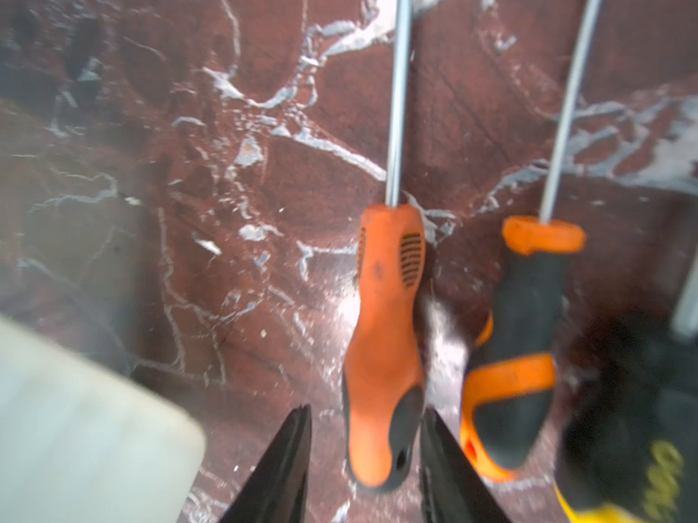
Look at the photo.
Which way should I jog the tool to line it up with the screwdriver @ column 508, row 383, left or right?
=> That's right.
